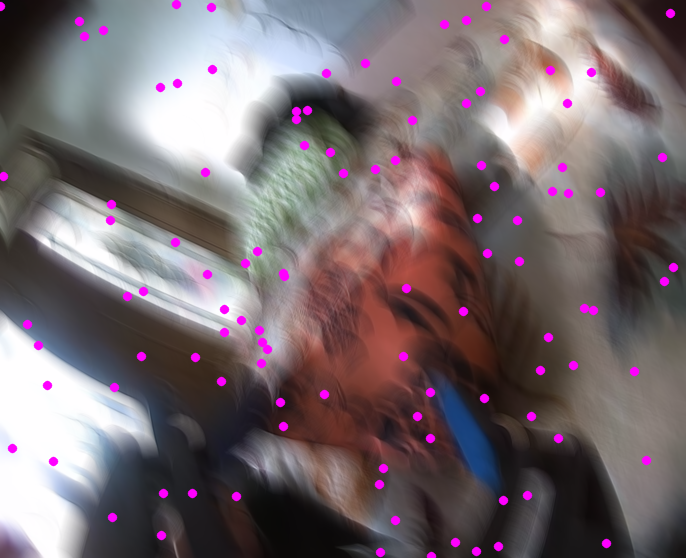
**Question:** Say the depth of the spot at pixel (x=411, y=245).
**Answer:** About 18.0 cm

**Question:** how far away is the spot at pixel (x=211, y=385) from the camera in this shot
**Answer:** About 96.5 cm

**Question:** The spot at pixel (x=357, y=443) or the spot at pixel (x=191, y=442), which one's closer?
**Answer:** The spot at pixel (x=191, y=442)

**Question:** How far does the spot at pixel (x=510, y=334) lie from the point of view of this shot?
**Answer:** About 14.7 cm

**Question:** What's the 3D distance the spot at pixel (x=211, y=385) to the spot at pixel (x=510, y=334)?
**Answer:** About 111.3 cm

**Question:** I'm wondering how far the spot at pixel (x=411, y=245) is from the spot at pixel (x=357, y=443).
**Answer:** About 13.7 cm

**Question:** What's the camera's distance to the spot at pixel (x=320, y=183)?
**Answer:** About 56.4 cm

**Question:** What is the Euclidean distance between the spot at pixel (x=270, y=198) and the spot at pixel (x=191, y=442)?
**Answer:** About 64.6 cm

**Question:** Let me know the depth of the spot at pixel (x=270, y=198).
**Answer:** About 61.2 cm

